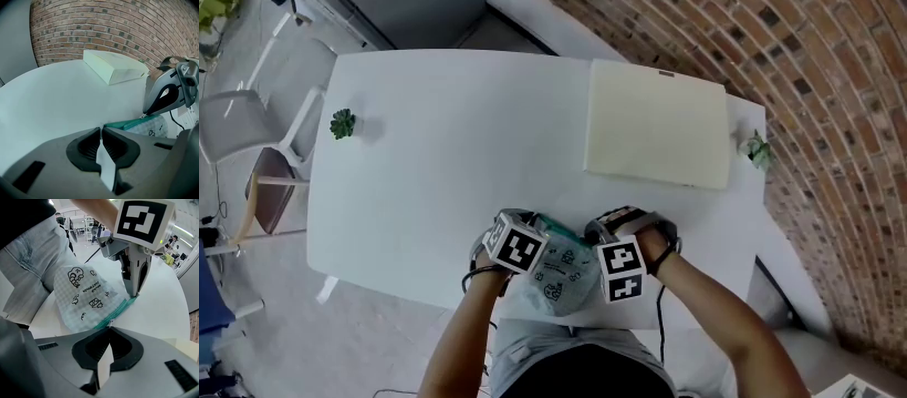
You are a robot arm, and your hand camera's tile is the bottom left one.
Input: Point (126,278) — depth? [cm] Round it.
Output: 12
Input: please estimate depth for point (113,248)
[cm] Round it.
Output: 8
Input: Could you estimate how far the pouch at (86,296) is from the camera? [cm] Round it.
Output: 12
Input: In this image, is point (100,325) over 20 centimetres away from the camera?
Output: nope
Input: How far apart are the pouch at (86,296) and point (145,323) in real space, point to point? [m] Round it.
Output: 0.16
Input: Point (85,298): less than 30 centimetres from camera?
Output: yep
